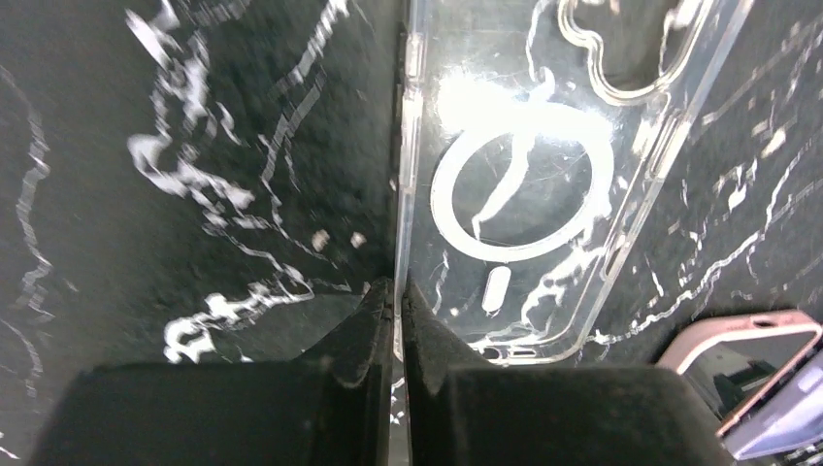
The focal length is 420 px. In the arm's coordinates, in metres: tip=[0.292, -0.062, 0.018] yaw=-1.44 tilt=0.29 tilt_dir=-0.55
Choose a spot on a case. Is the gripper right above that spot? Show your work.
Case: pixel (539, 148)
Spot straight below the gripper: (396, 285)
Gap right in the picture: about 0.043 m
Gap up in the picture: about 0.051 m
Picture right, in the arm's axes = (cos(yaw), sin(yaw)) = (cos(-1.44), sin(-1.44)) = (0.130, -0.991)
Picture up, in the arm's axes = (-sin(yaw), cos(yaw)) = (0.991, 0.130)
Move = gap right * picture right + gap up * picture up = 0.043 * (0.130, -0.991) + 0.051 * (0.991, 0.130) = (0.056, -0.036) m
Goal = tip + move = (0.292, -0.062) + (0.056, -0.036) = (0.348, -0.098) m
Distance to move = sqrt(0.056^2 + (-0.036)^2) = 0.067 m
Lined up (within 0.02 m)? 0.067 >= 0.02, so no
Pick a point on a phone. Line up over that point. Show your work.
Phone: pixel (733, 353)
Spot straight below the gripper: (396, 285)
Gap right in the picture: about 0.162 m
Gap up in the picture: about -0.062 m
Picture right, in the arm's axes = (cos(yaw), sin(yaw)) = (cos(-1.44), sin(-1.44)) = (0.130, -0.991)
Picture up, in the arm's axes = (-sin(yaw), cos(yaw)) = (0.991, 0.130)
Move = gap right * picture right + gap up * picture up = 0.162 * (0.130, -0.991) + (-0.062) * (0.991, 0.130) = (-0.040, -0.169) m
Goal = tip + move = (0.292, -0.062) + (-0.040, -0.169) = (0.252, -0.231) m
Distance to move = sqrt((-0.040)^2 + (-0.169)^2) = 0.174 m
Lined up to begin with (within 0.02 m)? 0.174 >= 0.02, so no
